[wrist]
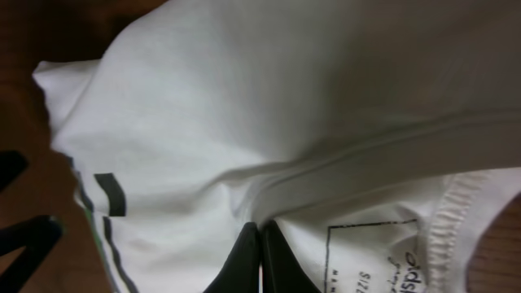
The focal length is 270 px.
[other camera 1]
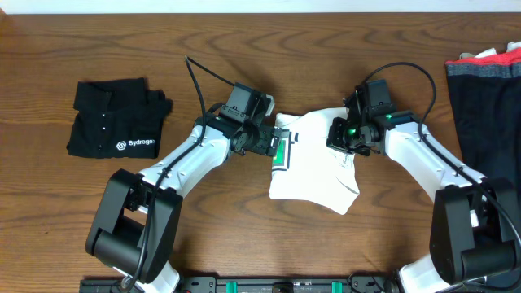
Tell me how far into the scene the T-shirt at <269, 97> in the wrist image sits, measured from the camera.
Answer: 127 mm
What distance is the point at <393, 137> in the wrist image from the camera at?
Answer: 109 mm
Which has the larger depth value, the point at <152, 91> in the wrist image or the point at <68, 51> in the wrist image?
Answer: The point at <68, 51> in the wrist image
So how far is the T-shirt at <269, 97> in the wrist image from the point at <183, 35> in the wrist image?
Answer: 52 mm
